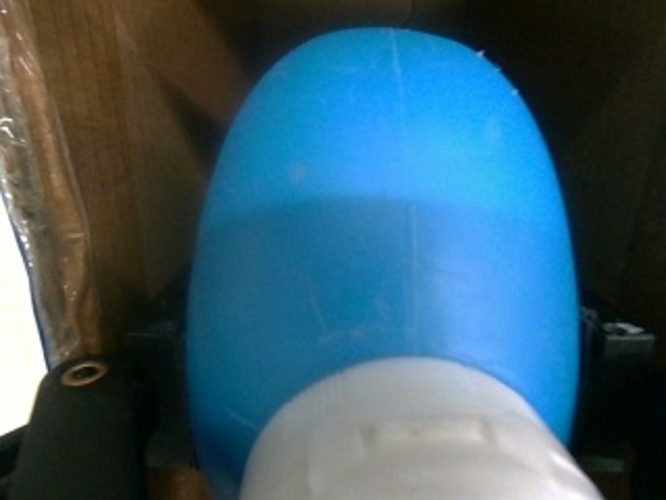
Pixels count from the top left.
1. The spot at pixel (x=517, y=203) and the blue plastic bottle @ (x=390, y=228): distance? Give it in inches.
Estimated: 0.9 inches.
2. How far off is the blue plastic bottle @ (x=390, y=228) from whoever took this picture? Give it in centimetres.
6.4 centimetres, roughly.
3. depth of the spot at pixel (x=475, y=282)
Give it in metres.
Close to 0.065 metres.
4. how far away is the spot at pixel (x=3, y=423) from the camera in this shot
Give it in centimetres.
It's about 27.3 centimetres away.
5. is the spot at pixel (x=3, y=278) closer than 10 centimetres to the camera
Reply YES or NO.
NO
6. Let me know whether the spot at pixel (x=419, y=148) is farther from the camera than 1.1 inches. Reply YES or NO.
YES
